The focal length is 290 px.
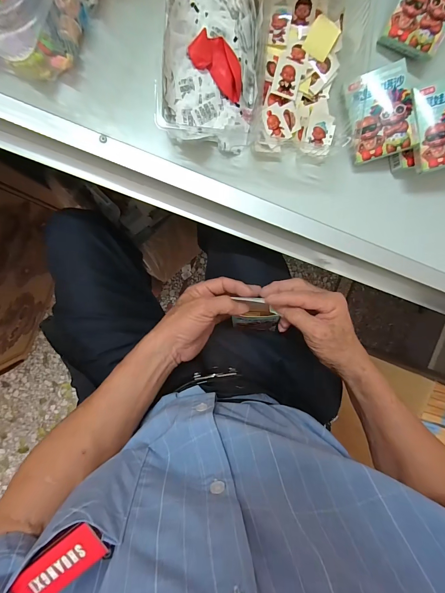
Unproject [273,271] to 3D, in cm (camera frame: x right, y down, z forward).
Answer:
(8.9, -4.4, 50.1)

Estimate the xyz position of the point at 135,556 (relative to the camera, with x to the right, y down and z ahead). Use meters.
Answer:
(-0.051, 0.153, 0.169)

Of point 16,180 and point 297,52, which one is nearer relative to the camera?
point 297,52

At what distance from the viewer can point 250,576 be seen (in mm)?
151

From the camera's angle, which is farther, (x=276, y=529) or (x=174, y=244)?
(x=174, y=244)

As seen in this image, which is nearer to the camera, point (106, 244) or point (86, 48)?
point (86, 48)

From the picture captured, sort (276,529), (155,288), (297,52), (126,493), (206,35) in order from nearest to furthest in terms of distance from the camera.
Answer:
(276,529)
(126,493)
(206,35)
(297,52)
(155,288)

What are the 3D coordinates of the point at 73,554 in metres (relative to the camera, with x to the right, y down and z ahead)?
(-0.089, 0.154, 0.172)

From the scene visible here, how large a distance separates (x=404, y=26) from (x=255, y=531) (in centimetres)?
52.0

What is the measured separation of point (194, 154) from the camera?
0.338 m

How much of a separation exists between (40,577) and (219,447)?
0.448 feet

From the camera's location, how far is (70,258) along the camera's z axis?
17.91 inches

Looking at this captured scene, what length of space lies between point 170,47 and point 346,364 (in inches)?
15.11

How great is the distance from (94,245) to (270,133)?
313 mm

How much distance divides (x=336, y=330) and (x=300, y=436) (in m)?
0.126

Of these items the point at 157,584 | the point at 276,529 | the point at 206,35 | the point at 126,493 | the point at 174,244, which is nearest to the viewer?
the point at 157,584

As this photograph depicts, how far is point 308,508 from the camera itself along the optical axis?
0.689 feet

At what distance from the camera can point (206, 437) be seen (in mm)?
255

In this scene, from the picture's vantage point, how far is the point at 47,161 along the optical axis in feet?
1.192

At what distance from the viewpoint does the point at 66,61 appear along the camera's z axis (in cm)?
29.1

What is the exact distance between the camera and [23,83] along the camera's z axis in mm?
303

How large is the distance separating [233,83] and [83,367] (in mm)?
417

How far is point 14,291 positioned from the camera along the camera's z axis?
0.712 metres
